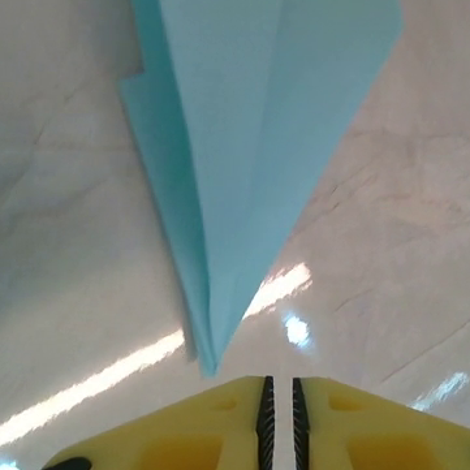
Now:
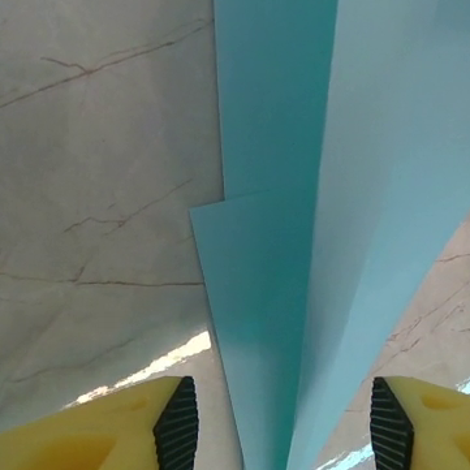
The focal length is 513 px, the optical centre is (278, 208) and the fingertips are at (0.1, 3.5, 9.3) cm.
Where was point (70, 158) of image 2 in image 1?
[21, 48]
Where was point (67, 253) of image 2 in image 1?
[26, 121]
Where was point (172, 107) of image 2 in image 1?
[97, 7]
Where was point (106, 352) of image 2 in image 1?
[68, 200]
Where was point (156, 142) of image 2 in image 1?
[88, 35]
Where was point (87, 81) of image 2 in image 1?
out of view
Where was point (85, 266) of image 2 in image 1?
[42, 132]
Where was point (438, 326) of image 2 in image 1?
[354, 192]
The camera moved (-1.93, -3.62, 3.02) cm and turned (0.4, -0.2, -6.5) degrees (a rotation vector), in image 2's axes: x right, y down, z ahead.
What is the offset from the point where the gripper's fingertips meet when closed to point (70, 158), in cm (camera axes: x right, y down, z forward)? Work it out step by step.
In image 1: (21, 48)
Lens distortion: small
With the camera's turn undone = (21, 48) rotated by (-0.4, 0.2, 6.5) degrees = (43, 24)
Disparity in y = 24 - 158 = -134 px
Pixels from centre = 24 - 208 = -184 px
Depth = (focal length × move down - pixels from centre × move ahead) / disparity = (513 × (-3.62) - (-184) × 3.02) / (-134) = (-1857.06 - (-555.68)) / (-134) = -1301.38 / (-134) = 9.7 cm
Right of the camera = (x - centre x) × depth / focal length = (70 - 278) × 9.7 / 513 = -3.9 cm
Down from the camera = (y - centre y) × depth / focal length = (158 - 208) × 9.7 / 513 = -0.9 cm
Offset = (right, down, depth) - fingertips = (-3.9, -0.9, 9.7) - (0.1, 3.5, 9.3) = (-4.0, -4.4, 0.4) cm
Between the fingers? no
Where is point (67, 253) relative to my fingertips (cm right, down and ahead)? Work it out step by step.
In image 1: (26, 121)
Lens distortion: small
With the camera's turn undone = (26, 121) rotated by (-0.4, 0.2, 6.5) degrees = (40, 97)
Disparity in y = 97 - 253 = -156 px
Pixels from centre = 97 - 208 = -111 px
Depth = (focal length × move down - pixels from centre × move ahead) / disparity = (513 × (-3.62) - (-111) × 3.02) / (-156) = (-1857.06 - (-335.22)) / (-156) = -1521.84 / (-156) = 9.8 cm
Right of the camera = (x - centre x) × depth / focal length = (67 - 278) × 9.8 / 513 = -4.0 cm
Down from the camera = (y - centre y) × depth / focal length = (253 - 208) × 9.8 / 513 = 0.9 cm
Offset = (right, down, depth) - fingertips = (-4.0, 0.9, 9.8) - (0.1, 3.5, 9.3) = (-4.1, -2.6, 0.5) cm
Between the fingers? no
